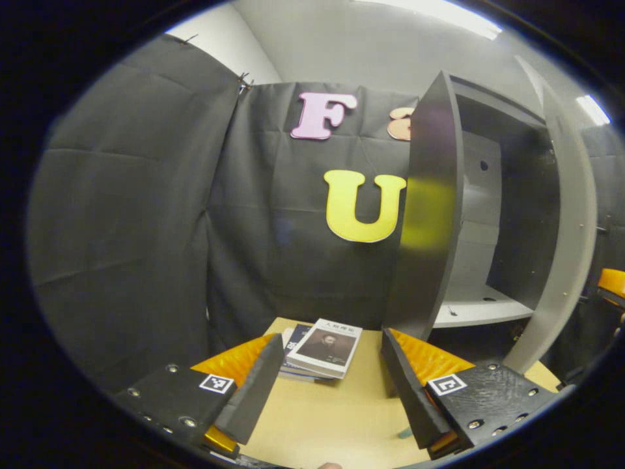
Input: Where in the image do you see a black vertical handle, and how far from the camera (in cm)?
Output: not in view
Input: How far from the camera would you say the surface at column 185, row 197 is in cm?
Output: 83.8 cm
Input: Give the depth of the surface at column 180, row 221 relative to the camera. (in cm)
Output: 82.7 cm
Input: Locate the dark cabinet and estimate the distance from the camera (cm).
Output: column 432, row 208, 45.0 cm
